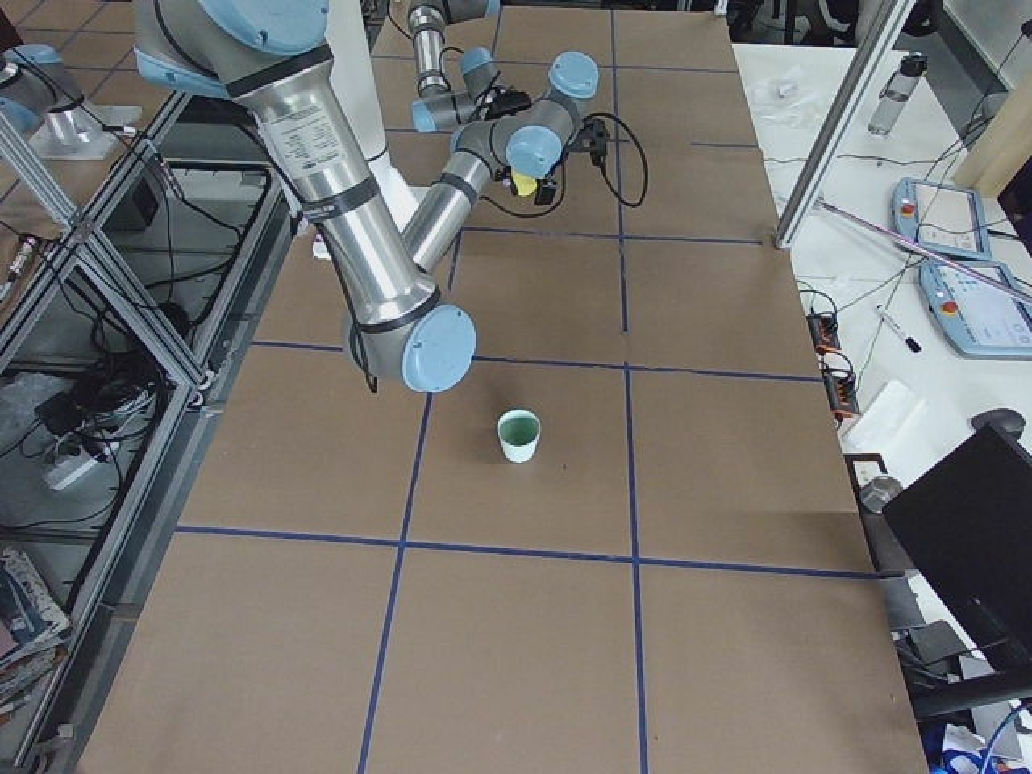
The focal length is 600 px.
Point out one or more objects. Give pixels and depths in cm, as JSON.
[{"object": "aluminium frame post", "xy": [886, 28], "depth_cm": 101.7}, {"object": "black monitor", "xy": [961, 529], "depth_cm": 83.9}, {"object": "clear water bottle", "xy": [900, 86], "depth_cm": 181.4}]
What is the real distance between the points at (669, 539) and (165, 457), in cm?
170.8
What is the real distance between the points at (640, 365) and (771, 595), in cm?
49.2
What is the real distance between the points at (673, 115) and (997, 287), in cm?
95.6
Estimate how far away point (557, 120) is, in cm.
90.7
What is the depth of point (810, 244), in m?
1.603
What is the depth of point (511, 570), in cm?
99.8
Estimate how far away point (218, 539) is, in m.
1.028
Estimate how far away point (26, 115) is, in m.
1.502
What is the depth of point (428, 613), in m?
0.959
